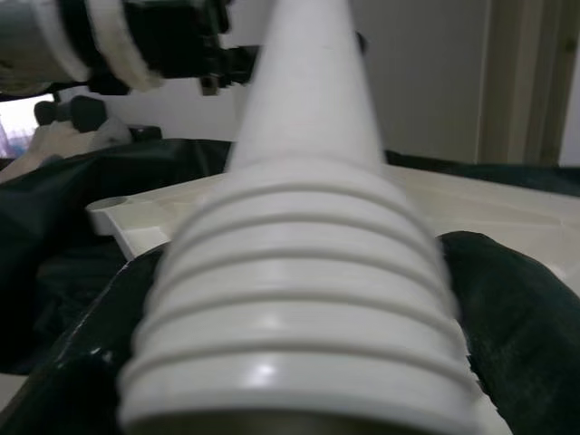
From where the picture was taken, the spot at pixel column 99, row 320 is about 6 cm away.
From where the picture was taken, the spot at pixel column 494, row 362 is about 6 cm away.
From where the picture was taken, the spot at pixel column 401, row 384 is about 5 cm away.
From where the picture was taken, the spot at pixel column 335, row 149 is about 7 cm away.
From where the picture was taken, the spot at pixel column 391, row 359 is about 5 cm away.
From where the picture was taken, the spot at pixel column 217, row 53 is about 17 cm away.
